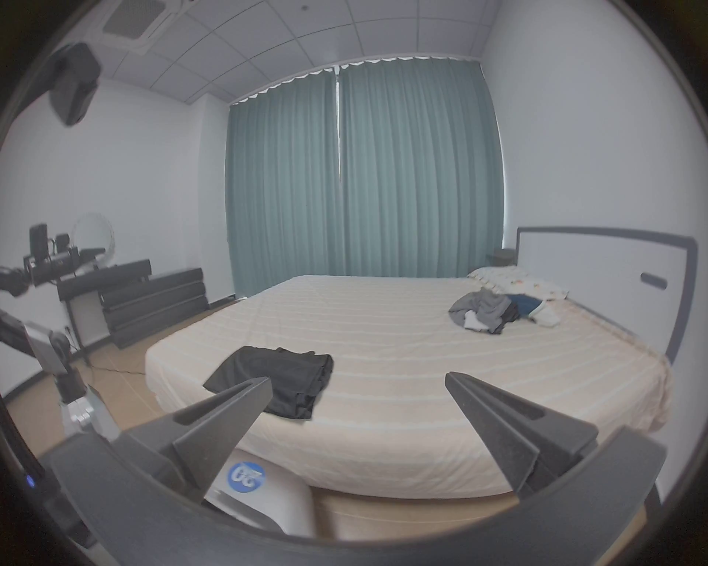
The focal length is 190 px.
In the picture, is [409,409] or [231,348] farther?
[231,348]

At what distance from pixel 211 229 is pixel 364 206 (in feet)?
6.285

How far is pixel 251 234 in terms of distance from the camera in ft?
7.250

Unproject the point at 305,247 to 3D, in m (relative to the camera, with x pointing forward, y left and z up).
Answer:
(2.093, 0.533, 0.399)

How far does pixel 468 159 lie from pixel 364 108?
1186 mm

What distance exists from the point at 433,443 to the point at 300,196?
2.232 meters

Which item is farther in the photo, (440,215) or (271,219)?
(271,219)

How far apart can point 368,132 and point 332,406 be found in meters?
2.217

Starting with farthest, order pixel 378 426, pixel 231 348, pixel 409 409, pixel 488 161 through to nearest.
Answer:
pixel 488 161, pixel 231 348, pixel 409 409, pixel 378 426

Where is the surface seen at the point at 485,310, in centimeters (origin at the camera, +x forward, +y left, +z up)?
(63.9, -50.0, -10.2)

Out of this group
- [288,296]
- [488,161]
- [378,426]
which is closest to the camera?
[378,426]

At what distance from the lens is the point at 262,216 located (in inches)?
83.61

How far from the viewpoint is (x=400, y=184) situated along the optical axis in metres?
1.719

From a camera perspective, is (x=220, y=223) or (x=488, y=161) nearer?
(x=488, y=161)

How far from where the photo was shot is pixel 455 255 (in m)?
1.774

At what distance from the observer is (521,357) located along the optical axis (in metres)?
0.448

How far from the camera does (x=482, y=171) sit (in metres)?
1.501

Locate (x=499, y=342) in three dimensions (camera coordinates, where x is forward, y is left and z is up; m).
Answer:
(0.548, -0.505, -0.203)

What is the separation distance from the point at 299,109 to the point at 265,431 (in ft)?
9.025

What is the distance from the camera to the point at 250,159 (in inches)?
78.07

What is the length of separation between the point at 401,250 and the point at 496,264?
3.231 feet

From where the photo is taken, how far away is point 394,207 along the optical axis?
1.790 m

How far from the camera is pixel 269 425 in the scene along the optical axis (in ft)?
1.086
